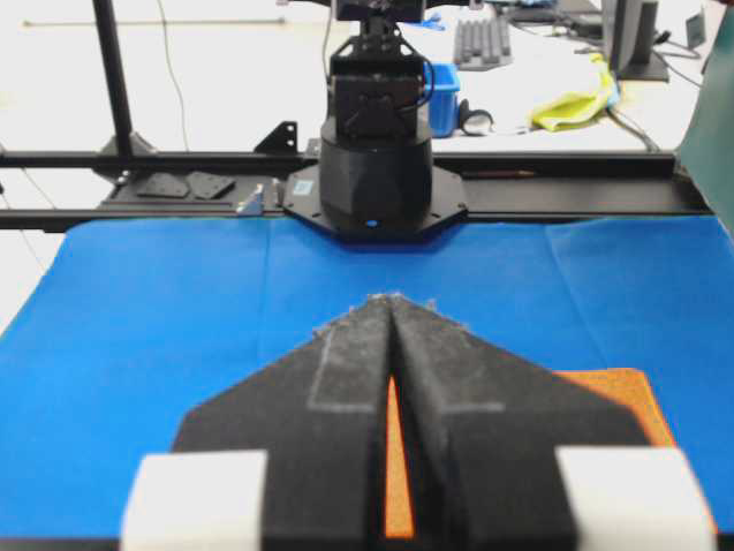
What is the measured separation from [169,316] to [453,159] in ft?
1.369

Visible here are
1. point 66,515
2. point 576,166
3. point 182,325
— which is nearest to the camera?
point 66,515

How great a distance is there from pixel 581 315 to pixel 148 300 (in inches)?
15.27

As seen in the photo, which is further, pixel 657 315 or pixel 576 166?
pixel 576 166

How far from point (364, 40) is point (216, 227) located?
0.850 ft

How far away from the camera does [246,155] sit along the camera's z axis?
91.6 centimetres

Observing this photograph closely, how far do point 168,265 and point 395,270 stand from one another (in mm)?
222

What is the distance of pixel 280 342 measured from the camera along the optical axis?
62.2cm

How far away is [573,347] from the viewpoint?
61.8 centimetres

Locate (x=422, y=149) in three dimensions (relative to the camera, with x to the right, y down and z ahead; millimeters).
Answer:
(54, -124, 737)

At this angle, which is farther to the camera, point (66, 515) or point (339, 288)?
point (339, 288)

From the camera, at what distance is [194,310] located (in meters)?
0.664

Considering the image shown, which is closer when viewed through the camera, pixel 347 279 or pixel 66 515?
pixel 66 515

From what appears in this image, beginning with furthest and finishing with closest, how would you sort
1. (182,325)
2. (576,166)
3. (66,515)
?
(576,166)
(182,325)
(66,515)

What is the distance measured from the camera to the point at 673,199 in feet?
2.809

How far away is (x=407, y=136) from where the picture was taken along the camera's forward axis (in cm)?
72.4

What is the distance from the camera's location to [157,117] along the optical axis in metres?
1.119

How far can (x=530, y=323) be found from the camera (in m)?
0.649

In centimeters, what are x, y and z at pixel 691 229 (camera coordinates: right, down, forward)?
(34.4, -4.8, 79.6)

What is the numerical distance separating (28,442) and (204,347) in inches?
5.96

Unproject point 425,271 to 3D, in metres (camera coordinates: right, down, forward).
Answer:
(0.057, -0.004, 0.723)

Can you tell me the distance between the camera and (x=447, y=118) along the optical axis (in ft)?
3.430

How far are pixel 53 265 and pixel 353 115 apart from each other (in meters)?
0.328
